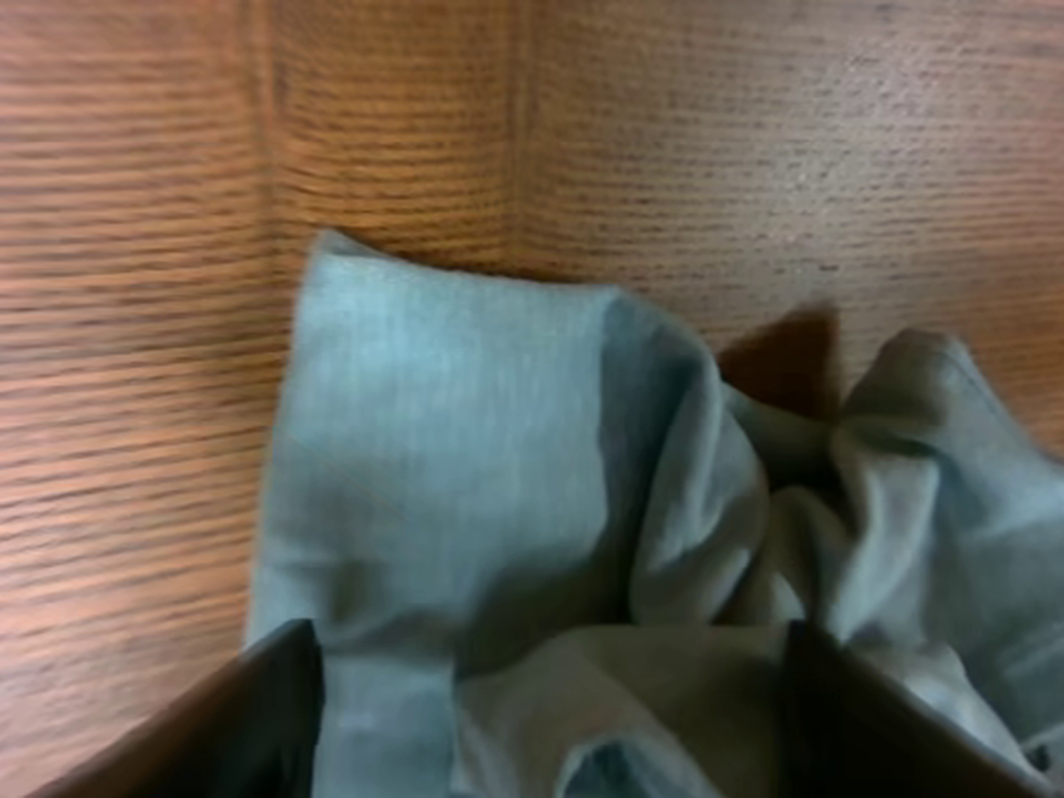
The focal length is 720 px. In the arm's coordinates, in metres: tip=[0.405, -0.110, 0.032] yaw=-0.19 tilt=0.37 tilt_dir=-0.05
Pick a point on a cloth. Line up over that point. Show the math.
Cloth: at (559, 524)
Where the gripper would land: (491, 542)
Error right in the image ≈ 0.012 m
Error up in the image ≈ 0.001 m
Image right, in the arm's axes = (cos(yaw), sin(yaw)) = (cos(-0.19), sin(-0.19)) = (0.982, -0.189)
Image up, in the arm's axes = (-sin(yaw), cos(yaw)) = (0.189, 0.982)
Move = error right * image right + error up * image up = 0.012 * (0.982, -0.189) + 0.001 * (0.189, 0.982) = (0.012, -0.001) m
Goal = tip + move = (0.405, -0.110) + (0.012, -0.001) = (0.417, -0.111) m
Distance to move = sqrt(0.012^2 + (-0.001)^2) = 0.012 m
Lined up before moving (within 0.02 m)? 0.012 < 0.02, so yes
